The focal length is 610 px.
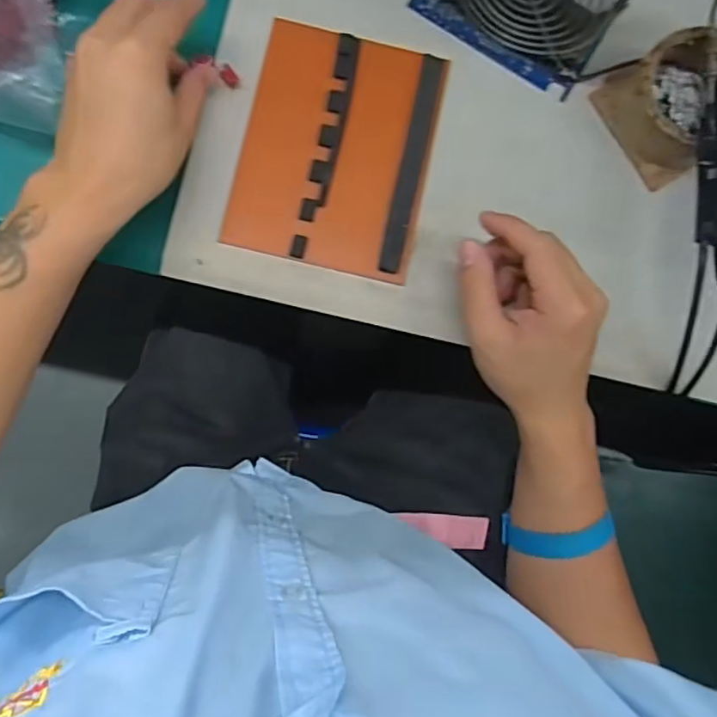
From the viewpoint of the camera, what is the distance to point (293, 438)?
1.946 ft

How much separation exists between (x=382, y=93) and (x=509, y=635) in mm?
363

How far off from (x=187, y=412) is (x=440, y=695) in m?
0.350

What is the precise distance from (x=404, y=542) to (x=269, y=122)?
12.27 inches

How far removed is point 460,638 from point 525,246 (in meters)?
0.221

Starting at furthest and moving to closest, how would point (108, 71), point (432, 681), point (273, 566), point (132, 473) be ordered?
point (132, 473) > point (273, 566) > point (108, 71) > point (432, 681)

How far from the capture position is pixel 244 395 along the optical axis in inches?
22.49

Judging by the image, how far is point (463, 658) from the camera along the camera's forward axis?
0.993ft

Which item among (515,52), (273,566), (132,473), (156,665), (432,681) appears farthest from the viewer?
(132,473)

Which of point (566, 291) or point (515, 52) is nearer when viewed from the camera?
point (566, 291)

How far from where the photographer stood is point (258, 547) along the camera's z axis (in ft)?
1.249

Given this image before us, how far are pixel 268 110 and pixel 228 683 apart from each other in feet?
1.157

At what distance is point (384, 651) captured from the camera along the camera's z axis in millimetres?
300

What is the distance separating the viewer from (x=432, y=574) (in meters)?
0.388

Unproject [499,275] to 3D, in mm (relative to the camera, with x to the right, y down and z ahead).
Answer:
(95, -56, 409)

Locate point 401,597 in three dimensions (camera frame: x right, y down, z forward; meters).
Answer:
(0.025, 0.137, 0.355)

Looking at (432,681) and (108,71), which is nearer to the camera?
(432,681)

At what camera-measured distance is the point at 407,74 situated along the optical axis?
0.431 meters

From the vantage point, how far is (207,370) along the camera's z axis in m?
0.555

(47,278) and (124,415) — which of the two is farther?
(124,415)

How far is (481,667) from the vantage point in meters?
0.299

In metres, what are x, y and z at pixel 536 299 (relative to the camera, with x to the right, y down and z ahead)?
(0.106, -0.035, 0.361)
